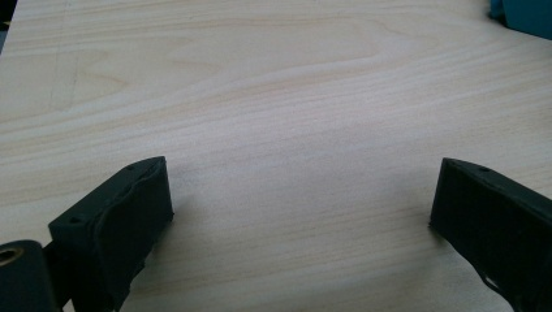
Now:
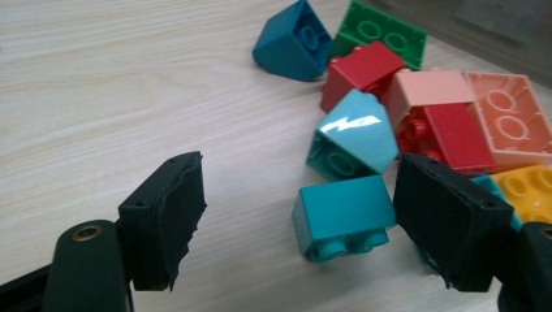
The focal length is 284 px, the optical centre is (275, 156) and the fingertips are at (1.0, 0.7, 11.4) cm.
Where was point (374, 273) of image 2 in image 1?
out of view
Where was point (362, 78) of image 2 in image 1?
out of view
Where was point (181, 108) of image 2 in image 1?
[412, 59]
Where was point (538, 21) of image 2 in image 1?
out of view
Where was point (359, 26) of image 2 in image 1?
out of view
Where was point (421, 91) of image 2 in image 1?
out of view
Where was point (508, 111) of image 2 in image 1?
out of view
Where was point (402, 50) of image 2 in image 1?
out of view
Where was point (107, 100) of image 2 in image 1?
[321, 44]
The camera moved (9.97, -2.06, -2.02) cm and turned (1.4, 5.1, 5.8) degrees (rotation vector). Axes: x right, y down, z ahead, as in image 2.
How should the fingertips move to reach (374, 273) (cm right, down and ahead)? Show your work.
Match in image 1: out of view, so can't triangulate
Depth ≈ 11.9 cm
Right of the camera = (x − centre x) × depth / focal length = (374 − 275) × 11.9 / 284 = 4.1 cm
Down from the camera = (y − centre y) × depth / focal length = (273 − 156) × 11.9 / 284 = 4.9 cm
Offset = (right, down, depth) − fingertips = (4.1, 4.9, 11.9) − (1.0, 0.7, 11.4) = (3.1, 4.2, 0.5) cm
If I closed now, would that point be between the fingertips? no
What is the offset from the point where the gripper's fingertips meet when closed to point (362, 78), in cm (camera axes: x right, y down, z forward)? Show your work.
Match in image 1: out of view, so can't triangulate
Depth ≈ 13.0 cm
Right of the camera = (x − centre x) × depth / focal length = (362 − 275) × 13.0 / 284 = 4.0 cm
Down from the camera = (y − centre y) × depth / focal length = (78 − 156) × 13.0 / 284 = -3.6 cm
Offset = (right, down, depth) − fingertips = (4.0, -3.6, 13.0) − (1.0, 0.7, 11.4) = (3.0, -4.3, 1.6) cm
If I closed now, would that point be between the fingertips? no
